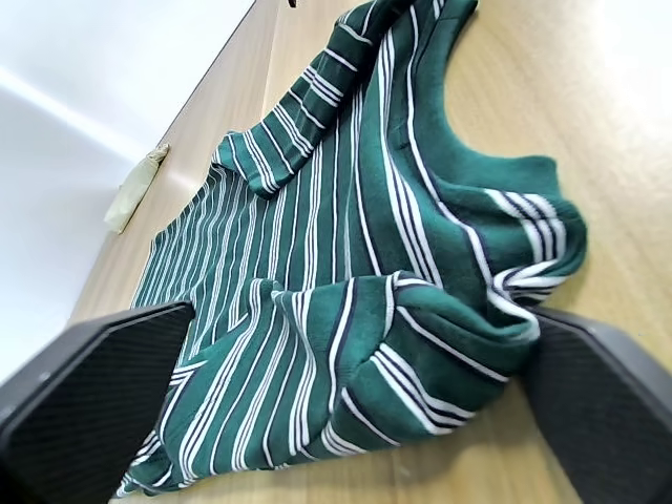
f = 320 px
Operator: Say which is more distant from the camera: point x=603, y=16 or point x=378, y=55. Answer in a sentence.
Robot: Seen from the camera, of point x=603, y=16 and point x=378, y=55 the further one is point x=378, y=55.
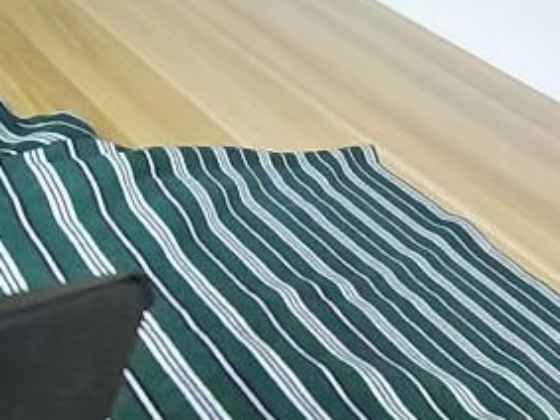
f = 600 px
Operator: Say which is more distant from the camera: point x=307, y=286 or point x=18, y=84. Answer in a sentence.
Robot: Seen from the camera, of point x=307, y=286 and point x=18, y=84 the further one is point x=18, y=84.
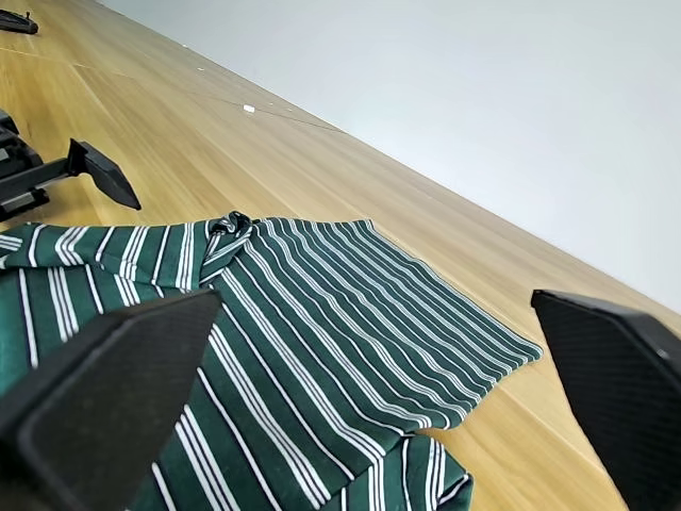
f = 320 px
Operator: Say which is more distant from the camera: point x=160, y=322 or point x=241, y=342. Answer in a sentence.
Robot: Seen from the camera, of point x=160, y=322 and point x=241, y=342 the further one is point x=241, y=342.
